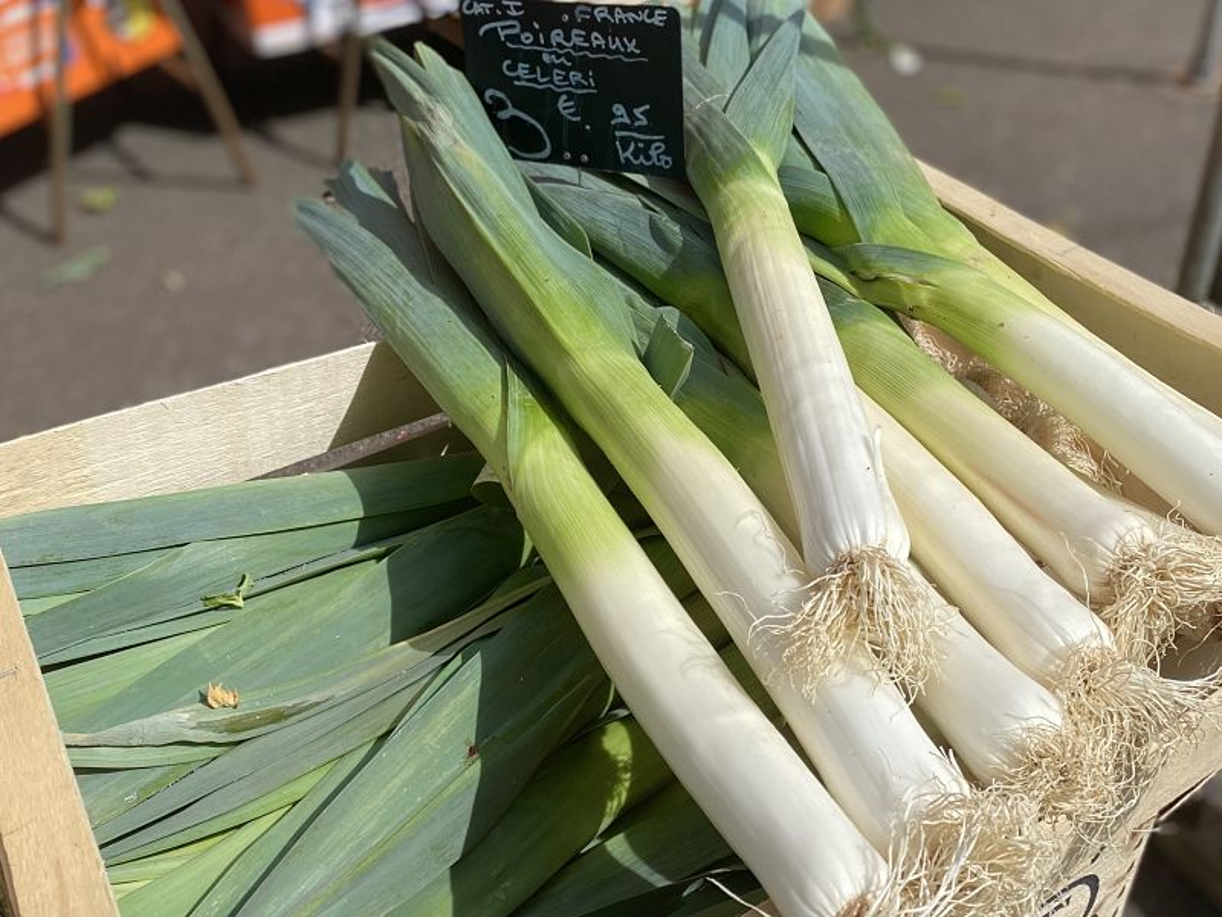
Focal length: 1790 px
pixel (361, 716) / the wooden post located at (347, 86) distance: 6 feet
the wooden post located at (347, 86) z distance from camera: 10 feet
nearer to lens (pixel (361, 716) / pixel (71, 376)): pixel (361, 716)
pixel (620, 149) z-depth: 6 feet
pixel (698, 488) depth from viewpoint: 5 feet
